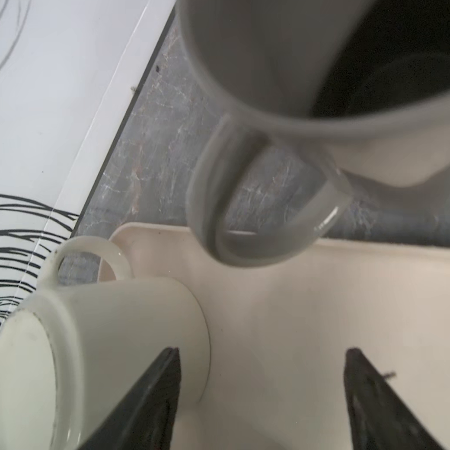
Starting at the middle of the photo, does the path to the mug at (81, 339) head away from or towards the left border? towards
Relative to the mug, does the gripper go toward or away from it when sliding slightly left in the camera's view? toward
